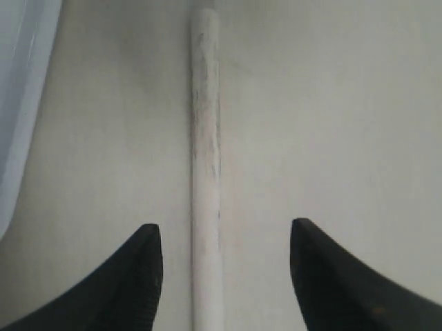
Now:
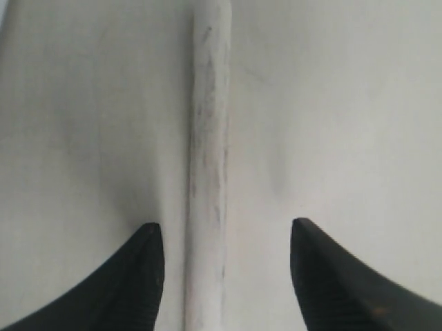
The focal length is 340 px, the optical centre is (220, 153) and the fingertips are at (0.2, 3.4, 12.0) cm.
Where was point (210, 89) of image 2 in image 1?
[204, 79]
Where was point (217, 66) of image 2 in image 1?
[208, 61]
